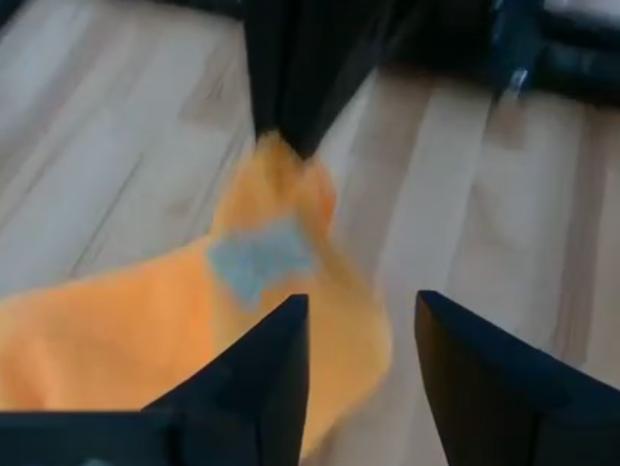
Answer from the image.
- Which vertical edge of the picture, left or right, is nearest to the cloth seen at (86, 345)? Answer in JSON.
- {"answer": "left"}
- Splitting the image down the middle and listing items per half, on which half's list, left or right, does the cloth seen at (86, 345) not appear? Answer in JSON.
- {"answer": "right"}
